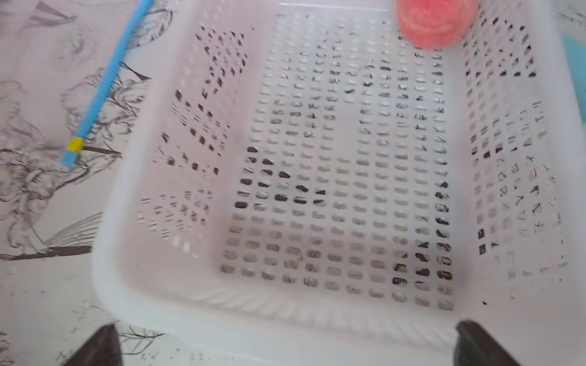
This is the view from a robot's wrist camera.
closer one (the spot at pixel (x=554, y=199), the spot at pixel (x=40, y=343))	The spot at pixel (x=554, y=199).
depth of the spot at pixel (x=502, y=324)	26.8 cm.
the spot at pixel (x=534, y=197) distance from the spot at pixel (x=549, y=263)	4.0 cm.
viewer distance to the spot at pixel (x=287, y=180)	34.9 cm.
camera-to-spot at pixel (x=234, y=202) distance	34.4 cm.
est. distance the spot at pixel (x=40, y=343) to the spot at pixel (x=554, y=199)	36.0 cm.
